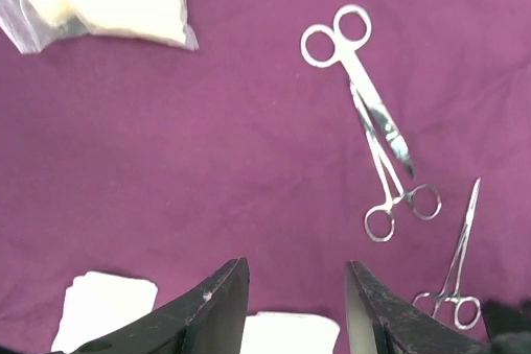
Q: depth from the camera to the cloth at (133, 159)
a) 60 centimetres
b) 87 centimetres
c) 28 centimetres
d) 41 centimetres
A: c
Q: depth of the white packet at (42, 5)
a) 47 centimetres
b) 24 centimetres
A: b
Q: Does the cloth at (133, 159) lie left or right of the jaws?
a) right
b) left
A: b
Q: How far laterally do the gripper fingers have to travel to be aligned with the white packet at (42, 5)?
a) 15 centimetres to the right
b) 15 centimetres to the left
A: b
